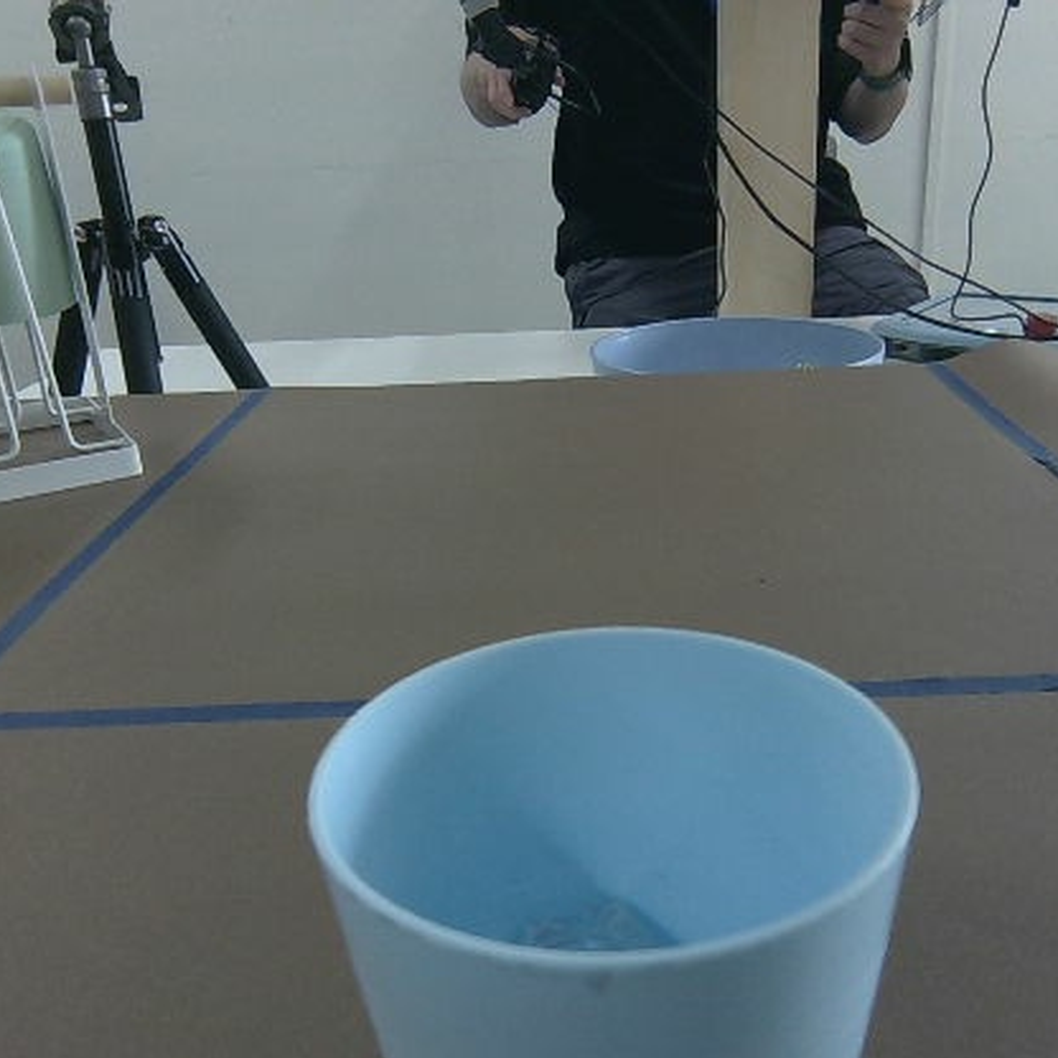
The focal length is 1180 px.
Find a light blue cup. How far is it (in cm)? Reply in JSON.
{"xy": [611, 850], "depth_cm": 19.2}
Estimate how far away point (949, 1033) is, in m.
0.220
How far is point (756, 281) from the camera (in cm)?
125.5
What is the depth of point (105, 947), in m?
0.252
